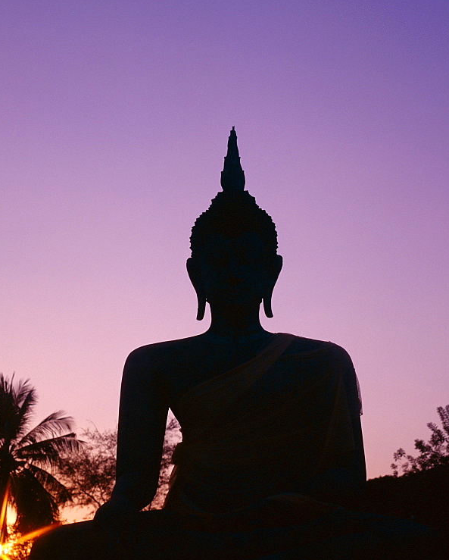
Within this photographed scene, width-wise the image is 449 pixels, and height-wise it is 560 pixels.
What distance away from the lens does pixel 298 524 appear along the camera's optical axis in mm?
4531

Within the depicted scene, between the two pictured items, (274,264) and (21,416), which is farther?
(21,416)

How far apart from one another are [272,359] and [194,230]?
4.29 feet

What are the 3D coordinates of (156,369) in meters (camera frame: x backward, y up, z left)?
(-5.65, -0.64, 0.48)

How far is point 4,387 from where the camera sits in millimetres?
25577

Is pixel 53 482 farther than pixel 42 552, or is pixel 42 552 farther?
pixel 53 482

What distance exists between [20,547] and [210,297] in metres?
21.2

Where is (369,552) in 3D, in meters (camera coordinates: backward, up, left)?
(-4.16, -1.43, -0.76)

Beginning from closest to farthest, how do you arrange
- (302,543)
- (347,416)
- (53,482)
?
(302,543), (347,416), (53,482)

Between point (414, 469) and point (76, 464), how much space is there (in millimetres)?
11783

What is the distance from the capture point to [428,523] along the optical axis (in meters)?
9.54

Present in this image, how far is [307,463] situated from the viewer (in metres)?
5.30

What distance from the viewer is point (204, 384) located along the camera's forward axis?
5.51m

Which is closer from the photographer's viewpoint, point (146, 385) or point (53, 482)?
point (146, 385)

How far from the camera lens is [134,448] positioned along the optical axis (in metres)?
5.42

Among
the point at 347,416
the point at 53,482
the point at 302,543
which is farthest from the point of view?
the point at 53,482

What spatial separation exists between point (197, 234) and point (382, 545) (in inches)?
115

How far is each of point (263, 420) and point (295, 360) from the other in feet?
1.72

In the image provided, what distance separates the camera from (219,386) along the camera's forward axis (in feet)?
17.9

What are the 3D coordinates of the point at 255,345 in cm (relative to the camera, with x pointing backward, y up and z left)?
(-579, -48, -23)

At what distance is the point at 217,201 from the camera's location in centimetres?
618

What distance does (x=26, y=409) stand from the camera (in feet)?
83.1

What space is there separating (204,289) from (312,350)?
984 mm
